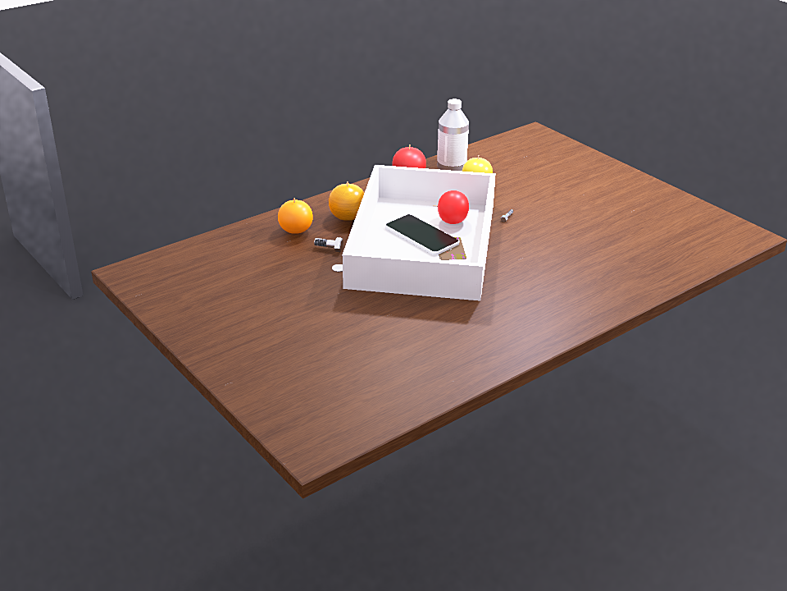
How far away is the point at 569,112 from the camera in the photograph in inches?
188.65

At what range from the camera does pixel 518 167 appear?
2382mm

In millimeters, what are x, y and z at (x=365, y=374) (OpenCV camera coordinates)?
(-47, 133, 1720)

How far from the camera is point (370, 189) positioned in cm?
211.9

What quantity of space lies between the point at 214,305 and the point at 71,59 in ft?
12.65

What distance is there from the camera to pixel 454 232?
2117 mm

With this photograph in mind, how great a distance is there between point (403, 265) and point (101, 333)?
1681mm

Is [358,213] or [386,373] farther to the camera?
[358,213]

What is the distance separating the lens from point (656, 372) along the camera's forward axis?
313.2cm

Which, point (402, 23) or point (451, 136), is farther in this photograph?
point (402, 23)

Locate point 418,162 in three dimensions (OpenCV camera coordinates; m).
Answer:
(0.056, -0.294, 2.280)

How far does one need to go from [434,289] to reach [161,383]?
1.41m

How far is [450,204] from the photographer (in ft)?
6.89

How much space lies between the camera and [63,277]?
11.208 ft

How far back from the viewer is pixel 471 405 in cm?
167.7

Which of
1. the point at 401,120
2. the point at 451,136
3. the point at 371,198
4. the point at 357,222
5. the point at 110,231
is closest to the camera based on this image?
the point at 357,222

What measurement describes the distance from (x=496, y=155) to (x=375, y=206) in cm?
38.6
